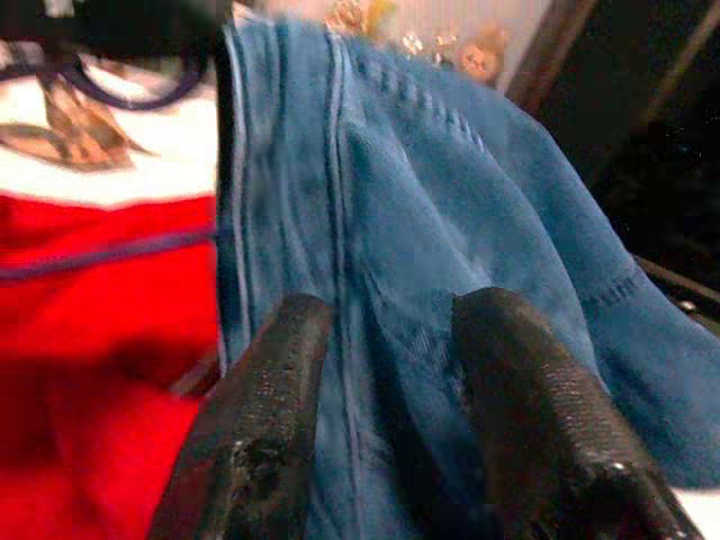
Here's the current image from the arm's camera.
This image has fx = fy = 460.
How far into the scene is point (578, 395), counting from the camera?
Answer:
around 62 millimeters
How far away does point (433, 257) sit from the point where this was shot?
Answer:
around 123 millimeters
Which one is closer to the lens, point (8, 177) or point (173, 297), in this image?
Answer:
point (173, 297)
What is the true 3D distance from point (173, 297) to point (578, 395)?
Answer:
around 283 millimeters
Let me know the depth of point (48, 483).
Answer:
around 174 millimeters
what is distance of point (525, 223) to the camera
Answer:
around 151 millimeters
